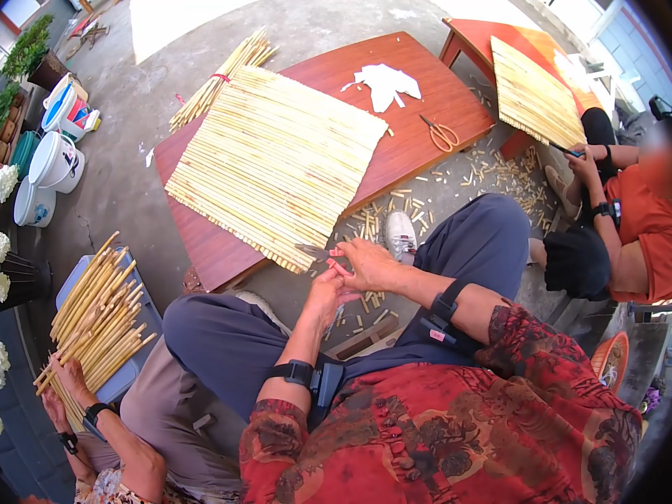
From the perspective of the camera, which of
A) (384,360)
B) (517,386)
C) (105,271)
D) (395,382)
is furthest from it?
(105,271)

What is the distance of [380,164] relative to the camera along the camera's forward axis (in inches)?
22.06

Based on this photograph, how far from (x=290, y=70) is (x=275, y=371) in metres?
0.710

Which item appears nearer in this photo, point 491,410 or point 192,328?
point 491,410

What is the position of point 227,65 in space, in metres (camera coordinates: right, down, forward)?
(-0.389, -0.699, 0.717)

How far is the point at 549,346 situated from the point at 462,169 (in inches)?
28.58

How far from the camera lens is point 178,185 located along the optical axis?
0.531 m

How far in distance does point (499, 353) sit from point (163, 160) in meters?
0.807

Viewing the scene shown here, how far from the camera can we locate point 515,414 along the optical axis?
0.152m

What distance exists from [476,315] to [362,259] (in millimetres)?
208

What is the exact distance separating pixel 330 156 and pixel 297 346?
390 mm

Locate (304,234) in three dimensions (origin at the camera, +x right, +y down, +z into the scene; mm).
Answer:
(-63, -36, 520)

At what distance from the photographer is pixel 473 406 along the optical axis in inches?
7.37

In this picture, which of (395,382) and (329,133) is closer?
(395,382)

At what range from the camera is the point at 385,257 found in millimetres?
438

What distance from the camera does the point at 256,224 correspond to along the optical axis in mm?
522

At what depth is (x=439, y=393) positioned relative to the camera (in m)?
0.239

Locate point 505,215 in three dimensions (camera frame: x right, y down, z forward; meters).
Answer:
(0.252, -0.052, 0.322)

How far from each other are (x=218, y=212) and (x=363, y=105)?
0.442m

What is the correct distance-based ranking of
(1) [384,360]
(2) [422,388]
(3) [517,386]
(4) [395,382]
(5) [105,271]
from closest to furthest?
(3) [517,386], (2) [422,388], (4) [395,382], (1) [384,360], (5) [105,271]

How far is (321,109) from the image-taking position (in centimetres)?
54.0

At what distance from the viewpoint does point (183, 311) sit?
12.31 inches

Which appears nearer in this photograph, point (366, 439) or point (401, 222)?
point (366, 439)
